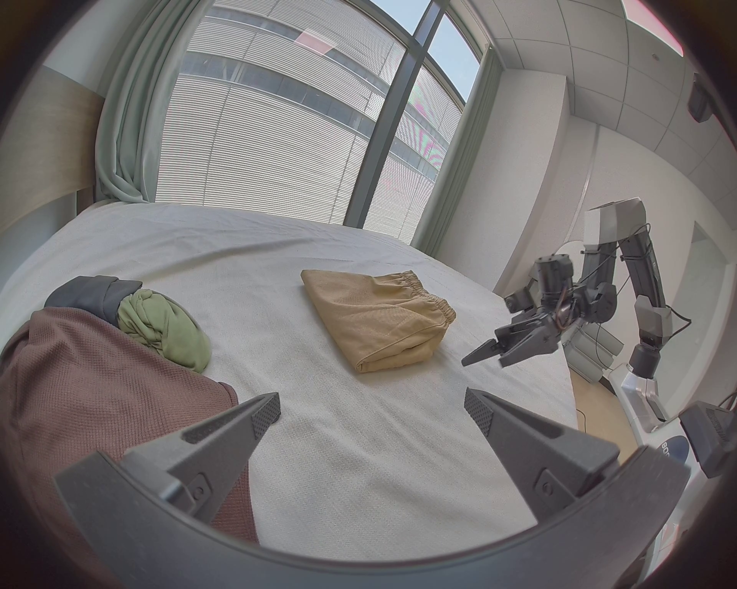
What distance separates the spot at [225, 357] from the camera?
=> 19 centimeters
Which of the spot at [469, 187] and the spot at [330, 312] is the camera farther from?
=> the spot at [469, 187]
Depth ordering question: the spot at [510, 187] in front of the spot at [276, 247] relative to the camera?
=> no
I'd like the distance from the camera to the spot at [341, 202].
=> 142 centimeters
